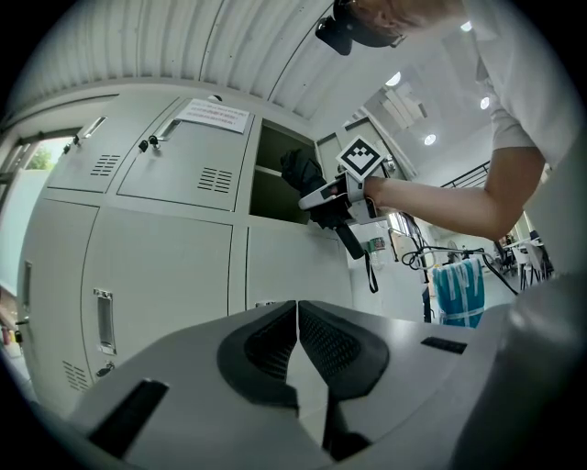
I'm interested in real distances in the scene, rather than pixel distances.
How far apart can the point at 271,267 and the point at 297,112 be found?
1684 mm

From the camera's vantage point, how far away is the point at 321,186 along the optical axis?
11.47 inches

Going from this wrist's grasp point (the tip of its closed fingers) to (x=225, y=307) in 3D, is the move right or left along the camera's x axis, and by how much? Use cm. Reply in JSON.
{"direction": "left", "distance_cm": 12.7}

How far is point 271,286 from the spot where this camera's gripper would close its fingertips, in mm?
167

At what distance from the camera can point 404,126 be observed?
112.53 inches

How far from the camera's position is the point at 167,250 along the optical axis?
0.611 ft

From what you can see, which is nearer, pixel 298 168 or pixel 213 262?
pixel 213 262

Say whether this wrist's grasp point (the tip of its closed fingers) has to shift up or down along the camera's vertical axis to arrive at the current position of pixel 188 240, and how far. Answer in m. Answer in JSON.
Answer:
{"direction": "up", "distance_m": 0.041}

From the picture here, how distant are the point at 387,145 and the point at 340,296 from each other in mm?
481

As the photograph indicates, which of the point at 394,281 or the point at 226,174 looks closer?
the point at 226,174

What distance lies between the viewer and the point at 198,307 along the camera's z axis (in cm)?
18.5

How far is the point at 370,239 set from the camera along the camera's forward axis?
0.59 meters

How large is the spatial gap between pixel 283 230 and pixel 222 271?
15.6cm

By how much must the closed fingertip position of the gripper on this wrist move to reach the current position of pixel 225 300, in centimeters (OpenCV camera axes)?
(-12.8, 6.2, 10.2)

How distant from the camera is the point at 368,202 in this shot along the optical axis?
246 millimetres

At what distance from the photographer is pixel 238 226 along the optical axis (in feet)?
0.87

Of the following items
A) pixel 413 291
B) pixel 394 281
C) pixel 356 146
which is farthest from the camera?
pixel 413 291

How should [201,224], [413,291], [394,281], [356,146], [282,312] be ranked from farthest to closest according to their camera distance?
[413,291]
[394,281]
[201,224]
[356,146]
[282,312]

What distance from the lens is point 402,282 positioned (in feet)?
1.38

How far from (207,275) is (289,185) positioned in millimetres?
393

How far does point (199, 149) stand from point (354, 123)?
0.55 metres

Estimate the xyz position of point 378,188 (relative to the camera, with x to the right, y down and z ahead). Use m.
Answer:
(0.154, -0.084, 0.227)

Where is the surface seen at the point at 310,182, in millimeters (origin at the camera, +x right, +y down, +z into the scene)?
(35, -114, 292)

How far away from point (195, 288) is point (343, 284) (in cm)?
34.4

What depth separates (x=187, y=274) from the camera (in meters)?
0.19

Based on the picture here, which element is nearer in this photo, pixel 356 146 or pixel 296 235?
pixel 356 146

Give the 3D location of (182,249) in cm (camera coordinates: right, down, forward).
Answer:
(-19.3, 2.6, 20.1)
